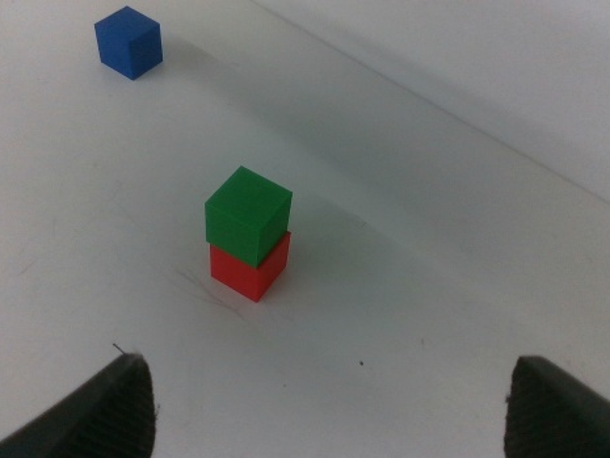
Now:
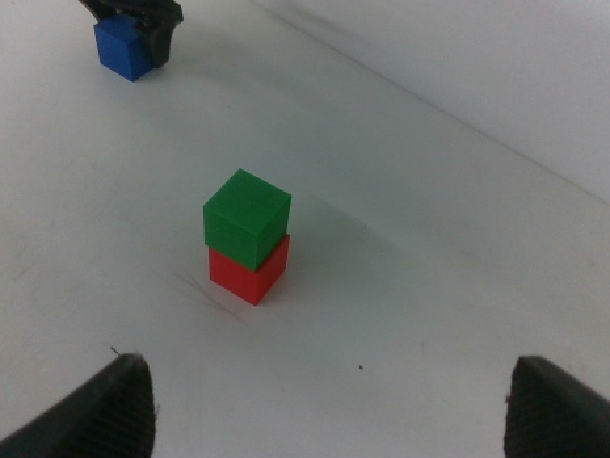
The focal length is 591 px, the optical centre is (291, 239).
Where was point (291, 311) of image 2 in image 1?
[292, 308]
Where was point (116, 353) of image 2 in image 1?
[118, 349]
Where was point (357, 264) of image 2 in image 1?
[358, 261]
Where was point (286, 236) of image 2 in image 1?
[287, 234]
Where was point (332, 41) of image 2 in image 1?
[332, 40]
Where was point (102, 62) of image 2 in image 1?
[103, 60]
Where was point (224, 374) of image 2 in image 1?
[226, 371]
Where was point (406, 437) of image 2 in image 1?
[406, 433]
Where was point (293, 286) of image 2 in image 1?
[294, 283]
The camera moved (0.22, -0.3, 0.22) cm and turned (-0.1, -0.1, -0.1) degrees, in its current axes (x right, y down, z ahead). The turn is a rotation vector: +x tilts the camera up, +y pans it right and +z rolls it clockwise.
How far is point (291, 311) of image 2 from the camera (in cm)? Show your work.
Match in image 1: (292, 308)
Lens distortion: small
Without the rotation = (292, 308) rotated by (0.1, 0.1, 0.1) degrees = (293, 307)
Shift in y = 307 − 311 = -4 px, too small to triangulate
Depth by eye ≈ 51.7 cm
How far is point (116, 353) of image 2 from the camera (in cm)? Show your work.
Match in image 1: (118, 349)
Lens distortion: small
Without the rotation = (118, 349) rotated by (0.1, 0.1, 0.1) degrees = (119, 348)
Shift in y = 348 − 353 = -5 px, too small to triangulate
Depth by eye ≈ 47.3 cm
